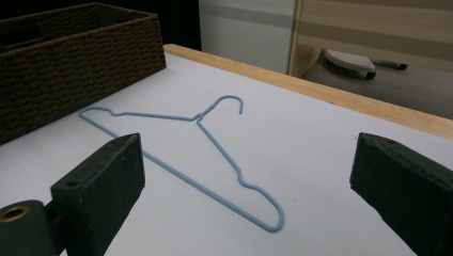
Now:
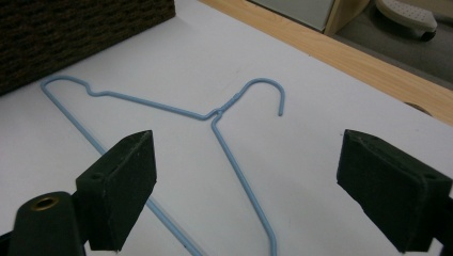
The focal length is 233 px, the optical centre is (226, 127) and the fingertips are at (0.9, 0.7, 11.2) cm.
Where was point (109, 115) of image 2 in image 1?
[128, 125]
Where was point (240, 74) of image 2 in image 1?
[213, 94]
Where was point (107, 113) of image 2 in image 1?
[127, 124]
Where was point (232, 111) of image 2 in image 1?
[209, 114]
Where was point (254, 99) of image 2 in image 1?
[224, 107]
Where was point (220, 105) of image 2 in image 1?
[201, 111]
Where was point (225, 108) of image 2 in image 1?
[205, 113]
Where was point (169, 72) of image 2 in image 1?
[165, 98]
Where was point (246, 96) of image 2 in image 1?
[218, 106]
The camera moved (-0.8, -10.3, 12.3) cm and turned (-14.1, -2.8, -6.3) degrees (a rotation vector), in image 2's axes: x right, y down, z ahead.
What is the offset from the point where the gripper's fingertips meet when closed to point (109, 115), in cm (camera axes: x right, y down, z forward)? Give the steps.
Same point in image 1: (128, 125)
Lens distortion: small
With the camera's turn undone = (128, 125) rotated by (14.1, 2.8, 6.3) degrees = (142, 57)
Parallax in y = 57 − 115 = -58 px
Pixels from centre = 57 − 127 = -70 px
Depth = (focal length × move down − pixels from centre × move ahead) ÷ parallax = (233 × (-10.3) − (-70) × 12.3) ÷ (-58) = (-2399.9 − (-861)) ÷ (-58) = -1538.9 ÷ (-58) = 26.5 cm
Right of the camera = (x − centre x) × depth ÷ focal length = (109 − 226) × 26.5 ÷ 233 = -13.3 cm
Down from the camera = (y − centre y) × depth ÷ focal length = (115 − 127) × 26.5 ÷ 233 = -1.4 cm
Offset = (right, down, depth) − fingertips = (-13.3, -1.4, 26.5) − (0.9, 0.7, 11.2) = (-14.2, -2.1, 15.3) cm
Between the fingers? no
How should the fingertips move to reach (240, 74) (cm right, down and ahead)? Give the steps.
Same point in image 1: (213, 94)
Lens distortion: small
With the camera's turn undone = (213, 94) rotated by (14.1, 2.8, 6.3) degrees = (231, 32)
Parallax in y = 32 − 74 = -42 px
Pixels from centre = 32 − 127 = -95 px
Depth = (focal length × move down − pixels from centre × move ahead) ÷ parallax = (233 × (-10.3) − (-95) × 12.3) ÷ (-42) = (-2399.9 − (-1168.5)) ÷ (-42) = -1231.4 ÷ (-42) = 29.3 cm
Right of the camera ≈ 1.9 cm
Down from the camera ≈ -6.8 cm
Offset = (right, down, depth) − fingertips = (1.9, -6.8, 29.3) − (0.9, 0.7, 11.2) = (1.0, -7.5, 18.1) cm
Between the fingers? no
